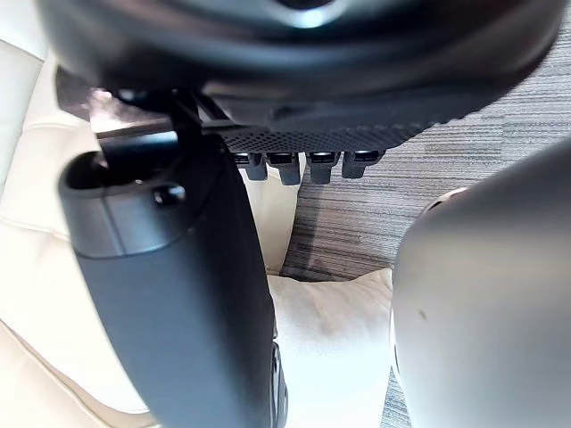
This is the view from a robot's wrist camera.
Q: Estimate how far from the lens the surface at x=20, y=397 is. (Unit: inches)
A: 15.3 in.
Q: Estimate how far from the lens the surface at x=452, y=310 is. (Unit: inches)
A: 2.6 in.
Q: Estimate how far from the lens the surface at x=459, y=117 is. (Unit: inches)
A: 2.3 in.
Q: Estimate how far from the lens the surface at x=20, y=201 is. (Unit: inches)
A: 19.3 in.
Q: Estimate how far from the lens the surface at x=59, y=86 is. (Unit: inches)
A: 2.0 in.
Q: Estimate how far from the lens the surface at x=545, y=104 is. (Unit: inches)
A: 20.3 in.
